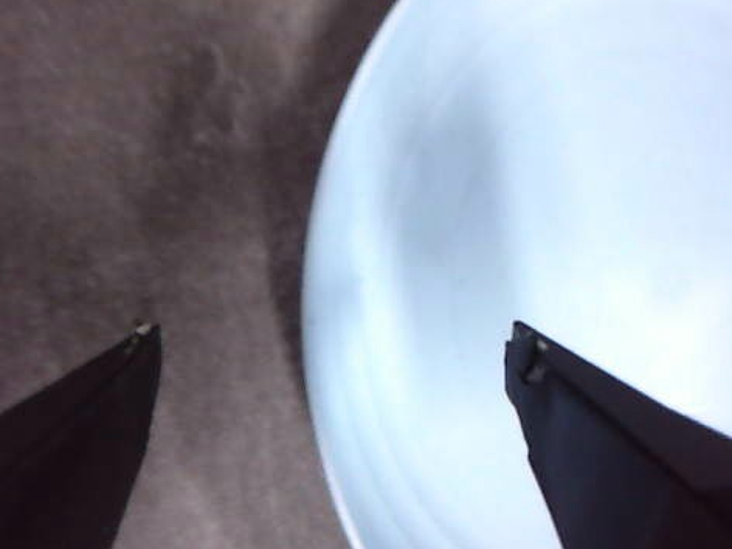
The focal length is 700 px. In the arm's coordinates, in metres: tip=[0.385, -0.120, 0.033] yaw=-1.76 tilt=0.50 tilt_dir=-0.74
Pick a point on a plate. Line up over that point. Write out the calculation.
Plate: pixel (573, 151)
Going straight down, the gripper lands at: (321, 341)
Gap right in the image ≈ 0.065 m
Gap up in the image ≈ 0.042 m
Image right, in the arm's axes = (cos(yaw), sin(yaw)) = (cos(-1.76), sin(-1.76)) = (-0.188, -0.982)
Image up, in the arm's axes = (-sin(yaw), cos(yaw)) = (0.982, -0.188)
Move = gap right · image right + gap up · image up = 0.065 · (-0.188, -0.982) + 0.042 · (0.982, -0.188) = (0.029, -0.072) m
Target = tip + move = (0.385, -0.120) + (0.029, -0.072) = (0.414, -0.192) m
Distance to move = √(0.029² + (-0.072)²) = 0.078 m
Already lined up (within 0.02 m)? 0.078 ≥ 0.02, so no
